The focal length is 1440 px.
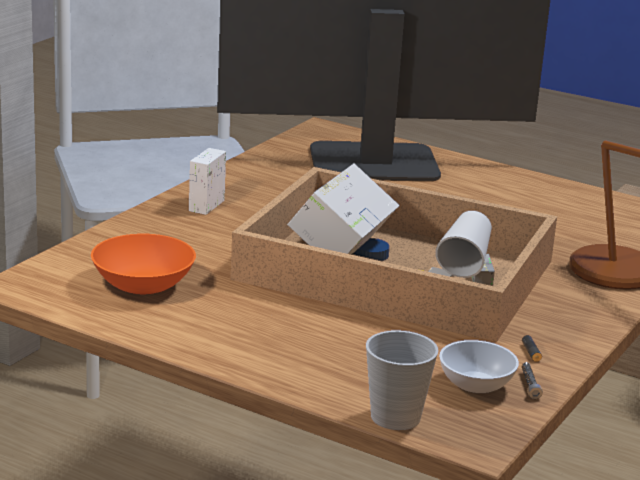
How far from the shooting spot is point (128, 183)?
10.448ft

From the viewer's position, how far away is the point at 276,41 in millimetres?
2446

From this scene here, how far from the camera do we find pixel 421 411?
5.694 ft

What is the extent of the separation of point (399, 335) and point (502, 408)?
0.163 metres

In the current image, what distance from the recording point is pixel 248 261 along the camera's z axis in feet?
6.762

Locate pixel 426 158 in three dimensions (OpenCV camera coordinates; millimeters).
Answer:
(189, -145, 2563)

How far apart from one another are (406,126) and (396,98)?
2.578m

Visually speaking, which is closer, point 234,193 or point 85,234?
point 85,234

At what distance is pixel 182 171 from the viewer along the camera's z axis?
326.9 centimetres

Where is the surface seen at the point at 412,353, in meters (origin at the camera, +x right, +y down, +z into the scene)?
(0.113, 0.138, 1.758)

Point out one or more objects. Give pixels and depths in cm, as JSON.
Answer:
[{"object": "box", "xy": [207, 181], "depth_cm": 227.4}, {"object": "cap", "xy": [374, 249], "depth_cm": 216.2}]

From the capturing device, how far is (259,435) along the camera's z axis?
3.124 meters

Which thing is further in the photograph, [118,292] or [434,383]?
[118,292]

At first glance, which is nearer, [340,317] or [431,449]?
[431,449]

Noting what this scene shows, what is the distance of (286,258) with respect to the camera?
203.4 cm

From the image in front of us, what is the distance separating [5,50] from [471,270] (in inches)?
55.16

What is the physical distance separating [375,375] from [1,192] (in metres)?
1.667

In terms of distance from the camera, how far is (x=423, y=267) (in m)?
2.154
